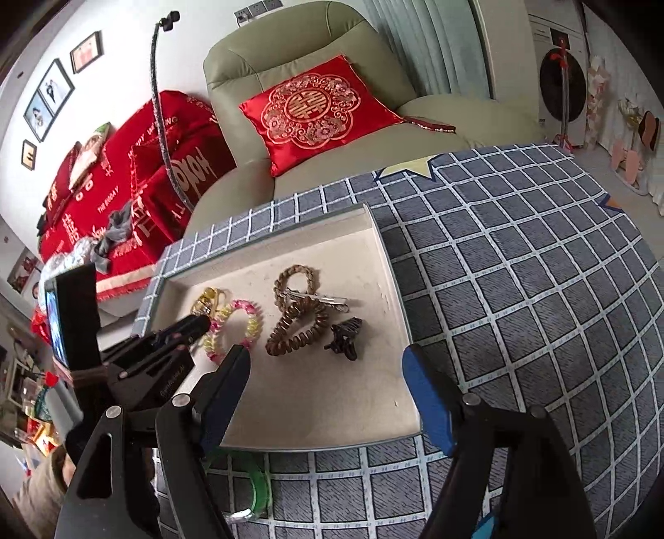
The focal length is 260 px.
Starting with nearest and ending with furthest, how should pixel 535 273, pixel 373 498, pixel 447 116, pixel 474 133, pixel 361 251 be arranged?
pixel 373 498 < pixel 535 273 < pixel 361 251 < pixel 474 133 < pixel 447 116

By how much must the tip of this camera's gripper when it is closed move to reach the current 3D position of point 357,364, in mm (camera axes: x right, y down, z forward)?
(23, 25, 58)

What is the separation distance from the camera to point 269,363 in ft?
0.696

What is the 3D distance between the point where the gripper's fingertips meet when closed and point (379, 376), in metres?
0.069

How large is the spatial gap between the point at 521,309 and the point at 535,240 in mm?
83

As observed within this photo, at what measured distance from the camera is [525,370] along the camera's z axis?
0.134m

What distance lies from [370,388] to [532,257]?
188 mm

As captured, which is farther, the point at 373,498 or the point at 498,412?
the point at 373,498

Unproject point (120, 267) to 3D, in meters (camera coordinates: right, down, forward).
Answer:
(-0.919, -0.069, 0.872)

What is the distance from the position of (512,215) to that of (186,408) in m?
0.304

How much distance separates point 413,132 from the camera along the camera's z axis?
20.68 inches

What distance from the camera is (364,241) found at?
258 mm

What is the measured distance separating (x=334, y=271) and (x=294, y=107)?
0.659 m

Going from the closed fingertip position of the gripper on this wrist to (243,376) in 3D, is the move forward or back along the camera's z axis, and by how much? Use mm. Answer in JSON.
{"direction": "back", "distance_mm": 24}

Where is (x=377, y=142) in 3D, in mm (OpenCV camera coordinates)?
(132, -351, 560)

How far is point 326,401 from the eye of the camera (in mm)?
177

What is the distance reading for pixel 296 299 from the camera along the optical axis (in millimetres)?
231

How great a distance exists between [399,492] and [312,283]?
0.194 metres

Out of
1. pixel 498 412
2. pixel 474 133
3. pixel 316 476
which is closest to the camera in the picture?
pixel 498 412

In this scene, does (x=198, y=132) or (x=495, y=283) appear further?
(x=198, y=132)

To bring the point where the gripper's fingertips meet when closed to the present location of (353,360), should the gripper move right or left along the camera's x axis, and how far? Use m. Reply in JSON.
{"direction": "right", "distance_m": 0.021}

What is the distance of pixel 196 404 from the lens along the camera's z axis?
0.072 metres

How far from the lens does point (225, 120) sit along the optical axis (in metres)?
0.804

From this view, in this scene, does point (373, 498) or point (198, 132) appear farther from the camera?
point (198, 132)

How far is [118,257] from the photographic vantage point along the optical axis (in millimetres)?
870

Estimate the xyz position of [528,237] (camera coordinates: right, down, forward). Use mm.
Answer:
(199, -45, 190)

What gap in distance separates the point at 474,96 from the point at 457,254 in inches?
26.78
